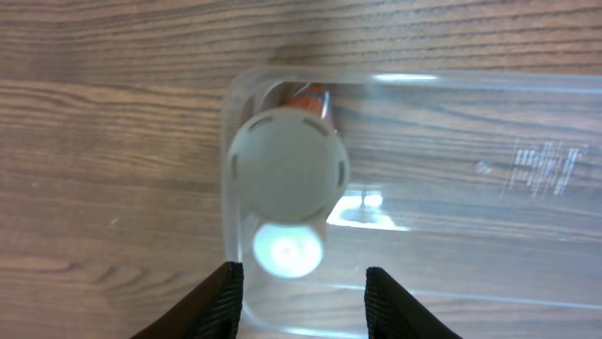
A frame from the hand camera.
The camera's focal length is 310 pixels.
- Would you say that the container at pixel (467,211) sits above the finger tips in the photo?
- Yes
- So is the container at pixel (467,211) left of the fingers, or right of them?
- Right
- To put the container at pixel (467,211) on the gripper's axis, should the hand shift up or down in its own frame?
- Down
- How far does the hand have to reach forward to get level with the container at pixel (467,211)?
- 12.5 cm
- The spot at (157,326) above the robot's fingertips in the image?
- No
